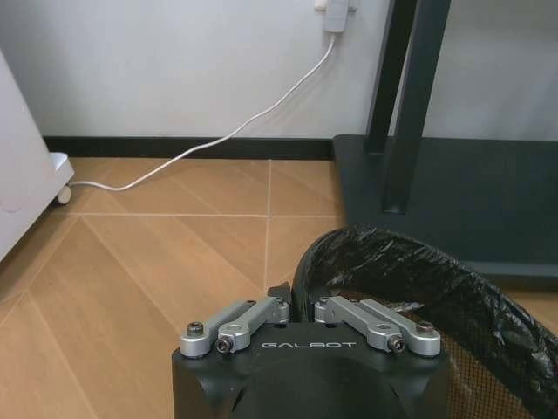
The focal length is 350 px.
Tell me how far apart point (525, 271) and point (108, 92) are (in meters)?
0.916

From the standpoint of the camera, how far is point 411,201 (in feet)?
2.106

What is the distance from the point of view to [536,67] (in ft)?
2.555

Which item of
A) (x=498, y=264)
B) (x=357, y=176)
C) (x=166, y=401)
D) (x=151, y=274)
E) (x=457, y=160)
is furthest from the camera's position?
(x=457, y=160)

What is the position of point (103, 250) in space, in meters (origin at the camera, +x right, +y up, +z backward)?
(-0.338, -0.067, -0.650)

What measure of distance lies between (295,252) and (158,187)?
38.1 centimetres

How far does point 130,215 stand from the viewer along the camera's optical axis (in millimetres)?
732

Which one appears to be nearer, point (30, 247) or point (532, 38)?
point (30, 247)

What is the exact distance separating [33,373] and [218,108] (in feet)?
2.070

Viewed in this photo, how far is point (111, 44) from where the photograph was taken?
744 mm

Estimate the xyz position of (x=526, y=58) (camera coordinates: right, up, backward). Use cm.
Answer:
(55.0, 35.0, -76.7)

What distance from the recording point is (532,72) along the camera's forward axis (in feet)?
2.578

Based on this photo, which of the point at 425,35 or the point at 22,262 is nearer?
the point at 425,35

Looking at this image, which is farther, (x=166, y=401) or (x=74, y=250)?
(x=74, y=250)

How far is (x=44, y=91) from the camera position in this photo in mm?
807

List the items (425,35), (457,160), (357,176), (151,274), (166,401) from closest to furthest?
1. (166,401)
2. (425,35)
3. (151,274)
4. (357,176)
5. (457,160)

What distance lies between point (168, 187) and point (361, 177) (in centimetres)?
44.5

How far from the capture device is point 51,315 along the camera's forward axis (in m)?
0.537

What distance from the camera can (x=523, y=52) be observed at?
759 millimetres

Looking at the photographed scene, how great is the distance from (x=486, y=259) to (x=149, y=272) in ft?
1.840

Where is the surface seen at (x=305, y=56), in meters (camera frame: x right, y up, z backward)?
(0.054, 0.352, -0.760)

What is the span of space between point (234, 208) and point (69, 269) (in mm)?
333

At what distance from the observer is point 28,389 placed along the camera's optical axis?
45.0 cm
